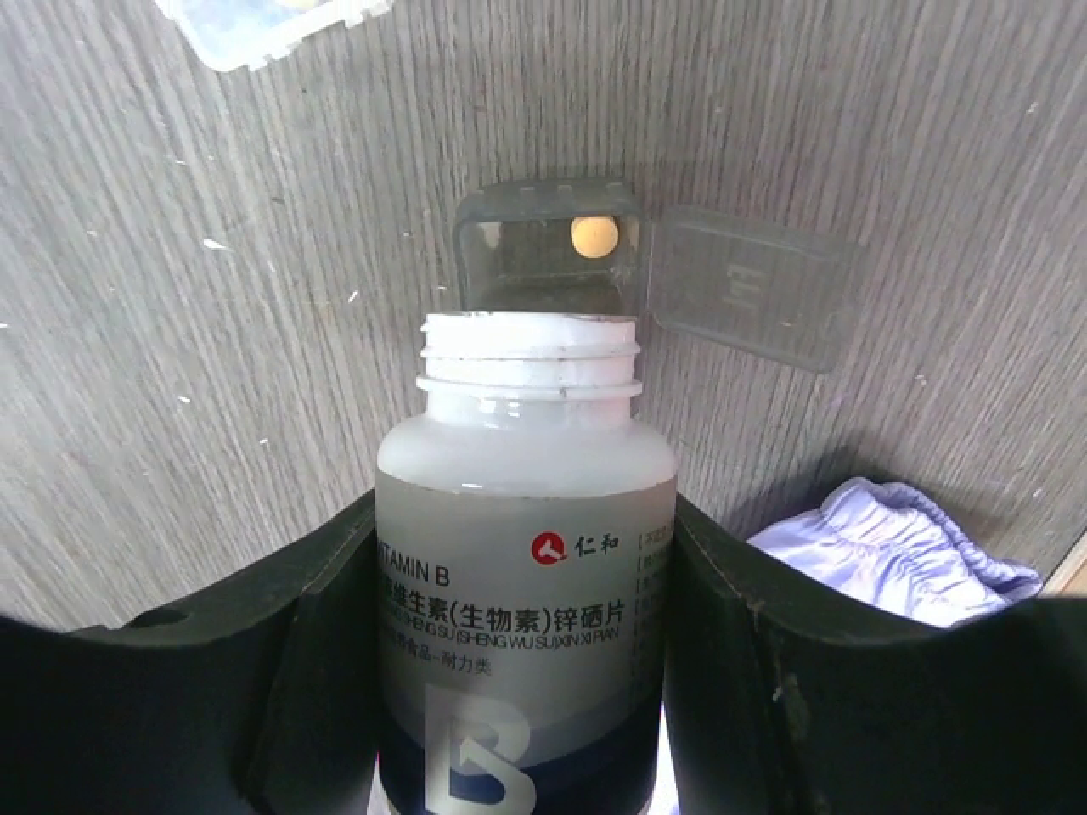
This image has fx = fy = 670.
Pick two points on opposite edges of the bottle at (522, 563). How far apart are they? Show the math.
Actual span ≈ 4.4 cm
Edge pixels: (381, 563), (666, 563)
Span in pixels = 666 - 381 = 285 px
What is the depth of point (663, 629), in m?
0.110
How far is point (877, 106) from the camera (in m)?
0.139
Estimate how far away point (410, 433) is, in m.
0.103
